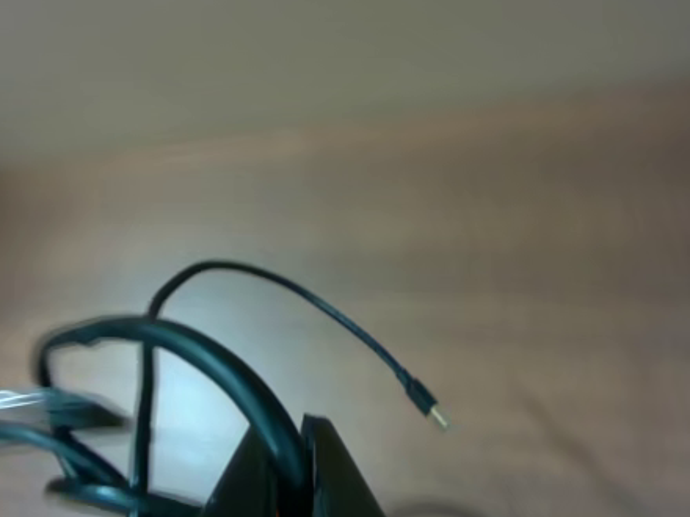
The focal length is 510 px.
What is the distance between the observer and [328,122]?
64.1cm

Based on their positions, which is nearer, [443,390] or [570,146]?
[443,390]

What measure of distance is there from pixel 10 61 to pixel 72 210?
21.2cm

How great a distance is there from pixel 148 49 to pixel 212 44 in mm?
80

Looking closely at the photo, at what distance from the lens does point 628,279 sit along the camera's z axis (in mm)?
462

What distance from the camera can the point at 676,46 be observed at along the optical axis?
50.5cm

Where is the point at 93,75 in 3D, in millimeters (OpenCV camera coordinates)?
(-315, -229, 605)

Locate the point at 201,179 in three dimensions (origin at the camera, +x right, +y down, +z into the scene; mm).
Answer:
(-193, -106, 665)

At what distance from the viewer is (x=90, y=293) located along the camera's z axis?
62.2 centimetres

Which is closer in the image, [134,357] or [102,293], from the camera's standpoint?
[134,357]

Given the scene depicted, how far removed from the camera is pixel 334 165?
2.010 ft

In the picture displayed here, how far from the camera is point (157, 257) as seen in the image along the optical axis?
2.034 ft

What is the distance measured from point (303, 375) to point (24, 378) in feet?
1.20

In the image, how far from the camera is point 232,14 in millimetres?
512

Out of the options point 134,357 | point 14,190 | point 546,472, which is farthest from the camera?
point 14,190

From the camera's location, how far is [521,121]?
0.57 meters

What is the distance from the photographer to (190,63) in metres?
0.57

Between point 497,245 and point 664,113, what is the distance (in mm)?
213

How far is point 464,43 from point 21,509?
66.8 cm

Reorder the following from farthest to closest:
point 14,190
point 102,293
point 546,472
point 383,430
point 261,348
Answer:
point 14,190 → point 102,293 → point 261,348 → point 383,430 → point 546,472

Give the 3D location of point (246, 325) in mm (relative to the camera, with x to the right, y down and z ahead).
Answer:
(-106, 72, 539)

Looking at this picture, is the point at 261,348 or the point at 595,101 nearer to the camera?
the point at 261,348

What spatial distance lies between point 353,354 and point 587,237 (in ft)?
0.79
